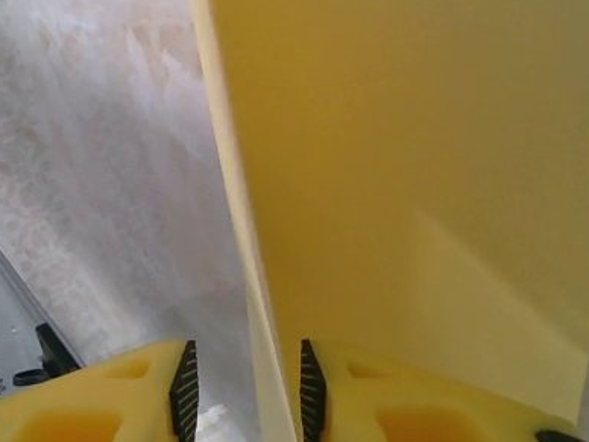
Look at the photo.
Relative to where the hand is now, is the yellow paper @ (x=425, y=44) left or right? right
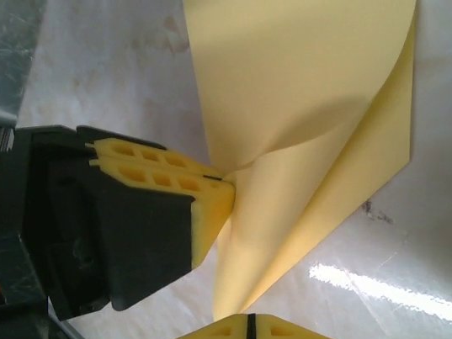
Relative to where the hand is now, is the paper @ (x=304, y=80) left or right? right
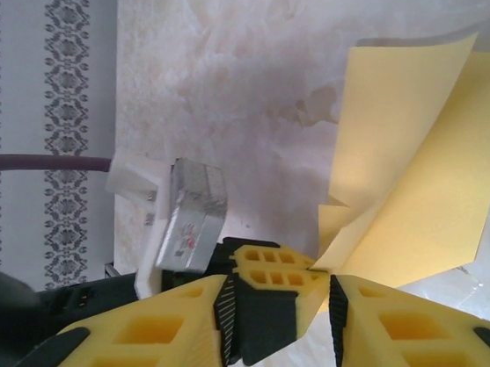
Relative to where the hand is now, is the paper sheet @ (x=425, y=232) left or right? right
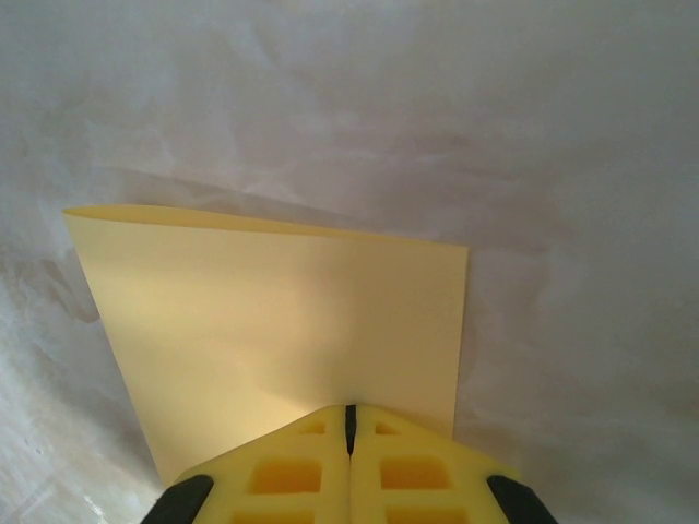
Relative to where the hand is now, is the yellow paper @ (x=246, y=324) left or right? left
